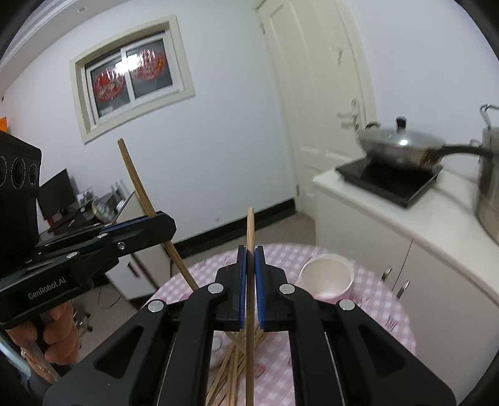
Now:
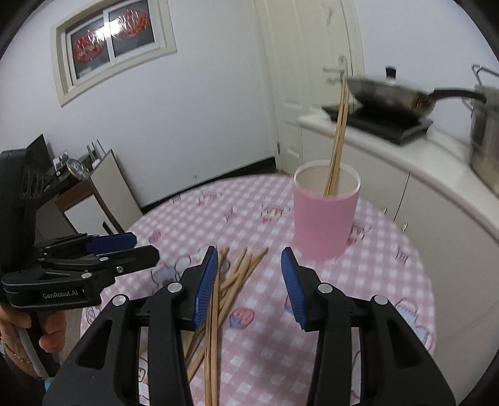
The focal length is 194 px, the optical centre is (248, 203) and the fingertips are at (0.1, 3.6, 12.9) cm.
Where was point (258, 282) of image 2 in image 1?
[269, 344]
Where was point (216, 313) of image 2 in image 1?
[236, 367]
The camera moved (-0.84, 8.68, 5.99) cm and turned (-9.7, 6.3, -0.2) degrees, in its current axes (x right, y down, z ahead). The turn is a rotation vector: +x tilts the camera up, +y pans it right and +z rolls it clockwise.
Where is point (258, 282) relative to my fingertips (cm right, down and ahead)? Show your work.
Same point in image 1: (269, 344)
Lens distortion: too large to triangulate
Estimated depth ≈ 23.7 cm
Right of the camera ≈ 1.3 cm
Down from the camera ≈ 10.2 cm
From the fingertips = (right, down, depth) - fingertips = (1.3, 10.2, 23.7) - (0.1, 3.6, 12.9) = (1.2, 6.6, 10.8) cm
Between the fingers? no
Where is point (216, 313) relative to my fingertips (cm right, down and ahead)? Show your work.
Same point in image 1: (236, 367)
Lens distortion: too large to triangulate
Estimated depth ≈ 19.7 cm
Right of the camera ≈ -3.7 cm
Down from the camera ≈ 12.7 cm
From the fingertips = (right, down, depth) - fingertips = (-3.7, 12.7, 19.7) - (0.1, 3.6, 12.9) = (-3.8, 9.1, 6.8) cm
Between the fingers? no
